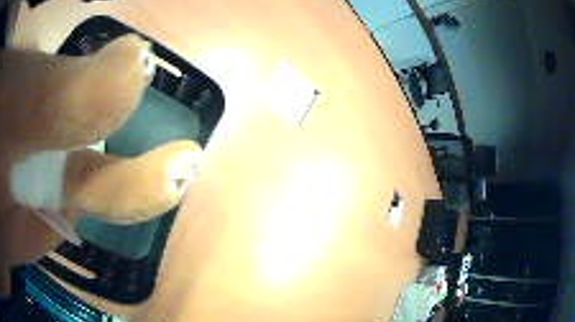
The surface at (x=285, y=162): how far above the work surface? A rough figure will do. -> Its height is 0 cm.
